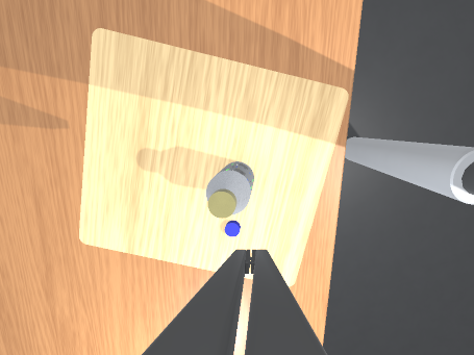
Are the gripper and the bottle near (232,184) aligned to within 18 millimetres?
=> No
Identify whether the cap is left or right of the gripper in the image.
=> That's left.
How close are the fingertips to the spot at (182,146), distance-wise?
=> Something like 340 millimetres.
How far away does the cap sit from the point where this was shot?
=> Depth: 473 millimetres.
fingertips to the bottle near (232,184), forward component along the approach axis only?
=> Something like 171 millimetres.
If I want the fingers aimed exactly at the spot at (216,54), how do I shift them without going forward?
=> About 70 millimetres to the left and 166 millimetres up.
